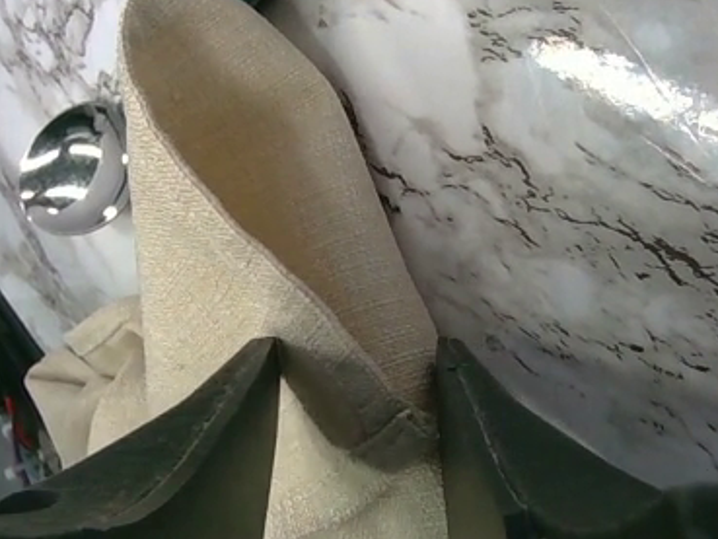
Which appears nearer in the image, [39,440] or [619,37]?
[619,37]

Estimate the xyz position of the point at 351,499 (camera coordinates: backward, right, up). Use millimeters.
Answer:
(-158, -1, -47)

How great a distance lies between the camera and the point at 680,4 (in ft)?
0.34

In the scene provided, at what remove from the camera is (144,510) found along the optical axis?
0.07m

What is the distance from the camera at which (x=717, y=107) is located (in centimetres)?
10.4

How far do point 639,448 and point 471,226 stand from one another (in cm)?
5.0

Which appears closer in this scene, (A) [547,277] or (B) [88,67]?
(A) [547,277]

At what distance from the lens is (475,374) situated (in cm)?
12.1

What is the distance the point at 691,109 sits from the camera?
10.7 cm

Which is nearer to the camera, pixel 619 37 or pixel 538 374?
pixel 619 37

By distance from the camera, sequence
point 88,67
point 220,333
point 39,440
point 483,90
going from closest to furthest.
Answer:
point 483,90 → point 220,333 → point 88,67 → point 39,440

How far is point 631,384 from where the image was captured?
5.10 inches

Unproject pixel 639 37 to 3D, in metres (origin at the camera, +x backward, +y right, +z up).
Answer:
(-0.110, 0.041, 0.034)

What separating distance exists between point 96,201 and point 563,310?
6.83 inches

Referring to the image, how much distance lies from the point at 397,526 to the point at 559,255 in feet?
0.23

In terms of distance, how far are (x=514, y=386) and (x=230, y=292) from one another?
5.9cm

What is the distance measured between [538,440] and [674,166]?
0.05m

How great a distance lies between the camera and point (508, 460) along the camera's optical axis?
0.09m

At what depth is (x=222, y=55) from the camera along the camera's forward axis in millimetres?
152

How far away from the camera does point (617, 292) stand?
12.6 centimetres

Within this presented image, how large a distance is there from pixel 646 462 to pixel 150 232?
105mm

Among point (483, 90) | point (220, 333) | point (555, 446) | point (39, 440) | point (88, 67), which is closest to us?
point (555, 446)

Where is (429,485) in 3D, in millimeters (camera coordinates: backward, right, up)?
(-156, 14, -44)
